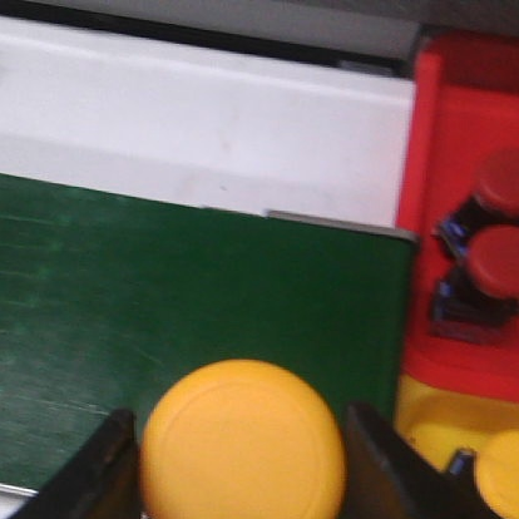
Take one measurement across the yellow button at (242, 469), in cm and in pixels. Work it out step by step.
Actual span: about 3.5 cm
Edges: (141, 469), (344, 469)
Span in the image = 344 - 141 = 203 px
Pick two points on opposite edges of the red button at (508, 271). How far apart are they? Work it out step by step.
Actual span: about 3.5 cm
Edges: (508, 226), (508, 297)
Span in the image = 297 - 226 = 71 px
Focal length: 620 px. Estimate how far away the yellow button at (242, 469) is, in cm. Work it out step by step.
Depth = focal length * actual span / span in the image = 620 * 3.5 / 203 = 10.7 cm
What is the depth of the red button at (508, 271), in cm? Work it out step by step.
Depth = focal length * actual span / span in the image = 620 * 3.5 / 71 = 30.6 cm
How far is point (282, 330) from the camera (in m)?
0.284
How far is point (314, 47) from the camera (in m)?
0.443
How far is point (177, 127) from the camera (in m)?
0.421
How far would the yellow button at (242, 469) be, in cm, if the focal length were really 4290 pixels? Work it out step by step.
Depth = focal length * actual span / span in the image = 4290 * 3.5 / 203 = 74.0 cm
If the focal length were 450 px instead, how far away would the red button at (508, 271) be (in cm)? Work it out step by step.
Depth = focal length * actual span / span in the image = 450 * 3.5 / 71 = 22.2 cm
